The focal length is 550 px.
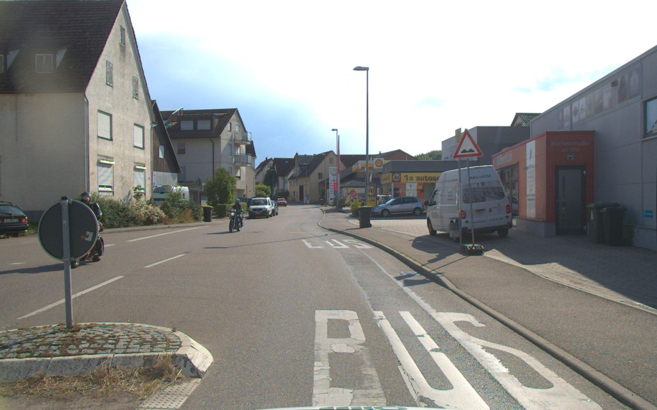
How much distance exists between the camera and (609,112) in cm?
1613

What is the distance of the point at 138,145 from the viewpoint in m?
35.6

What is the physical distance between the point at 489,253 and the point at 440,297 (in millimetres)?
6278

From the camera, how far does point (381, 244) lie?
19013 millimetres

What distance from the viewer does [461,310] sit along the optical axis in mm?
8166

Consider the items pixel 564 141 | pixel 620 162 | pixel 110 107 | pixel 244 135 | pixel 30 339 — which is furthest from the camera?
pixel 244 135

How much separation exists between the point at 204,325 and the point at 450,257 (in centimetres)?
852

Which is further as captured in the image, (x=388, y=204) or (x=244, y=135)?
(x=244, y=135)

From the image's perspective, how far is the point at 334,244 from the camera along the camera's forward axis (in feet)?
64.9

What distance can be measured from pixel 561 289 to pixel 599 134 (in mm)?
9477

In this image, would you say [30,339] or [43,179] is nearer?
[30,339]

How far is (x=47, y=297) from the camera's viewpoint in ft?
28.2

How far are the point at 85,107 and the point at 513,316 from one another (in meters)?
26.4

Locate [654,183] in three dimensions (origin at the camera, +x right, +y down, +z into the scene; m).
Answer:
(7.76, -0.41, 13.35)

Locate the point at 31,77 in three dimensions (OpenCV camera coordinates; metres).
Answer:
(-15.61, -6.12, 28.54)

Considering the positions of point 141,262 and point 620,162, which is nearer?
point 141,262

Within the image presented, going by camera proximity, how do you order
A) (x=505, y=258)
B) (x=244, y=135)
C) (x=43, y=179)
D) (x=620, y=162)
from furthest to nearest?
(x=244, y=135), (x=43, y=179), (x=620, y=162), (x=505, y=258)

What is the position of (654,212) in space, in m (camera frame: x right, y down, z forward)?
(7.81, 0.24, 13.46)

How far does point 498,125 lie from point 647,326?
4157cm

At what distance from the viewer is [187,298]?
28.7ft

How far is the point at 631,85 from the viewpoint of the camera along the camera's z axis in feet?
47.8

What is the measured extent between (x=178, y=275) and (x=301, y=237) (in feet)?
37.7

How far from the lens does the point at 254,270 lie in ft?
40.0
